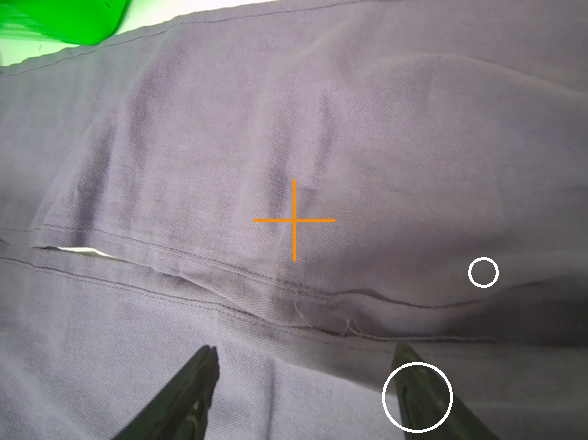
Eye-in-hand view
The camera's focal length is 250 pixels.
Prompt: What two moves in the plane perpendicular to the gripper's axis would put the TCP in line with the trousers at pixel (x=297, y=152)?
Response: left: 6 millimeters, up: 49 millimeters

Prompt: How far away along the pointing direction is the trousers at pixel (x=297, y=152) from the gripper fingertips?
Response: ~111 millimeters

